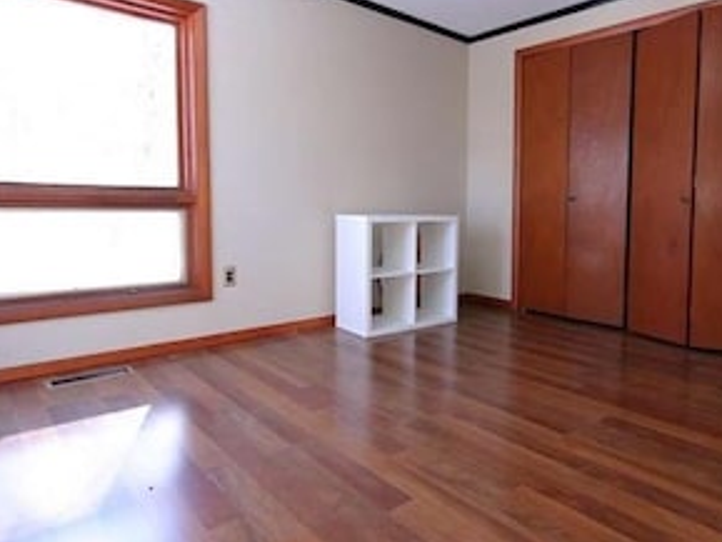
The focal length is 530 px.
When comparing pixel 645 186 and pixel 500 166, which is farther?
pixel 500 166

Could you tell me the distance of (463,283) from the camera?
4.59 metres

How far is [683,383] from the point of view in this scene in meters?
2.31

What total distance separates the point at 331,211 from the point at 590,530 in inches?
106

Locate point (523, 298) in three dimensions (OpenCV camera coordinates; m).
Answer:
(1.35, 0.21, 4.05)

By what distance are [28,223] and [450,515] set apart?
2439 millimetres

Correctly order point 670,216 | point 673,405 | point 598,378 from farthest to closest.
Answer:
point 670,216 > point 598,378 > point 673,405

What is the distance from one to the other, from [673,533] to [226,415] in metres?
1.64

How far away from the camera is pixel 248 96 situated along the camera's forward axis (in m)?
3.25

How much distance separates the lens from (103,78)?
2981 mm

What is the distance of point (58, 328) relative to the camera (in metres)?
2.88

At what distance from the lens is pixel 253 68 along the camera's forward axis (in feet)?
10.6

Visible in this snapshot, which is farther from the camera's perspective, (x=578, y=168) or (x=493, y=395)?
(x=578, y=168)

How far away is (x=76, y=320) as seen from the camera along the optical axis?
2.92 metres

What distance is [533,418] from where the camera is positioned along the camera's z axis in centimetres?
204

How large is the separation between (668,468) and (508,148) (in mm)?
2969

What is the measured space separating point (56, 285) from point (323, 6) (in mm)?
2241

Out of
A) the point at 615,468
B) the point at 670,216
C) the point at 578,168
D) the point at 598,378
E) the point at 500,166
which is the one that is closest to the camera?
the point at 615,468

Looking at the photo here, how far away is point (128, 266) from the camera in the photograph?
3.15 m

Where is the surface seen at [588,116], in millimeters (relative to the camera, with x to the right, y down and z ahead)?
(1632, -1091, 3402)

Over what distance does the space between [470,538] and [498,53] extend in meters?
3.75

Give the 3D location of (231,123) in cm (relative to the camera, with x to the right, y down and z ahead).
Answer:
(-69, -87, 321)

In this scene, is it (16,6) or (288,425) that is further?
(16,6)
